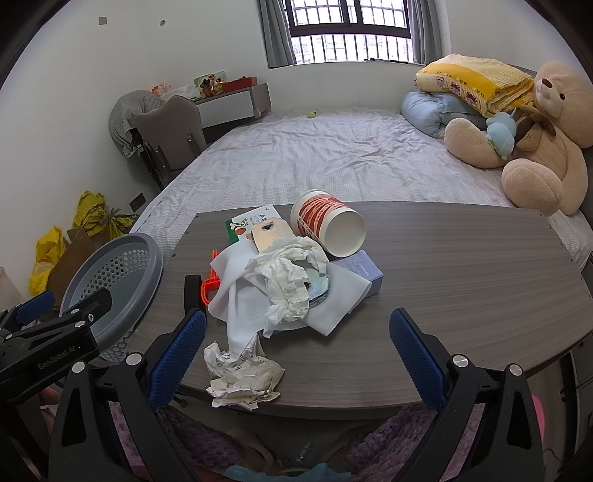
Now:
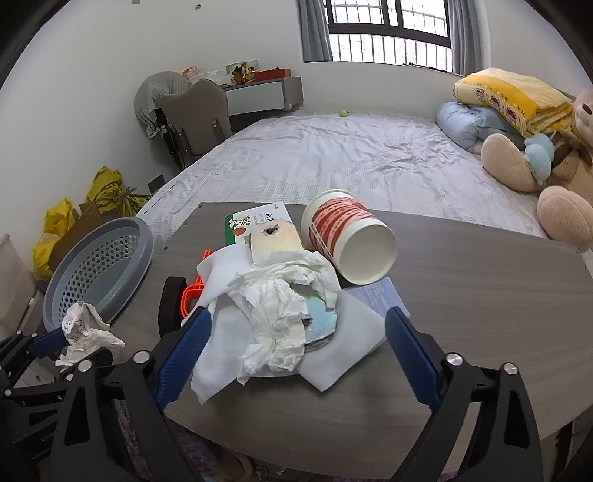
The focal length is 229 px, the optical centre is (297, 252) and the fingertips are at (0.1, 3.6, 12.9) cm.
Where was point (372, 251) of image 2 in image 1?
[347, 231]
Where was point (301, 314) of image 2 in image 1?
[303, 278]
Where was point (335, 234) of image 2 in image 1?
[319, 222]
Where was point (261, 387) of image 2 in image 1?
[280, 345]
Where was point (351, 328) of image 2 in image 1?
[340, 287]
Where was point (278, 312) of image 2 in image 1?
[288, 278]
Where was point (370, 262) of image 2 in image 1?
[347, 239]
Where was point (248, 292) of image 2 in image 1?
[262, 270]
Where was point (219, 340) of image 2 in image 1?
[243, 311]
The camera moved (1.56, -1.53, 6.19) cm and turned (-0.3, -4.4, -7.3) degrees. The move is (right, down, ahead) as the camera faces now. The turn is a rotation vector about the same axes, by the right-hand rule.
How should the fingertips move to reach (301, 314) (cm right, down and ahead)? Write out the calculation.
In image 1: (303, 278)
Lens distortion: small
With the camera's turn undone = (303, 278) rotated by (0.3, 4.4, 7.3) degrees = (317, 279)
Parallax in y = 279 - 314 = -35 px
Pixels from centre = 279 - 252 = 27 px
Depth = (focal length * move down - pixels from centre * move ahead) / parallax = (229 * (-1.53) - 27 * 6.19) / (-35) = (-350.37 - 167.13) / (-35) = -517.5 / (-35) = 14.8 cm
Right of the camera = (x - centre x) * depth / focal length = (301 - 297) * 14.8 / 229 = 0.3 cm
Down from the camera = (y - centre y) * depth / focal length = (314 - 252) * 14.8 / 229 = 4.0 cm
From the fingertips = (right, down, depth) - fingertips = (0.3, 4.0, 14.8) - (0.1, 3.6, 12.9) = (0.2, 0.4, 1.9) cm
Between the fingers? no
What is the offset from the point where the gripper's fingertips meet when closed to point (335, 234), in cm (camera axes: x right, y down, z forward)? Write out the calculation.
In image 1: (319, 222)
Lens distortion: small
With the camera's turn undone = (319, 222) rotated by (0.3, 4.4, 7.3) degrees = (341, 225)
Parallax in y = 225 - 234 = -9 px, too small to triangulate
Depth by eye: about 17.3 cm
Right of the camera = (x - centre x) * depth / focal length = (335 - 297) * 17.3 / 229 = 2.9 cm
Down from the camera = (y - centre y) * depth / focal length = (234 - 252) * 17.3 / 229 = -1.4 cm
From the fingertips = (right, down, depth) - fingertips = (2.9, -1.4, 17.3) - (0.1, 3.6, 12.9) = (2.8, -5.0, 4.4) cm
Between the fingers? no
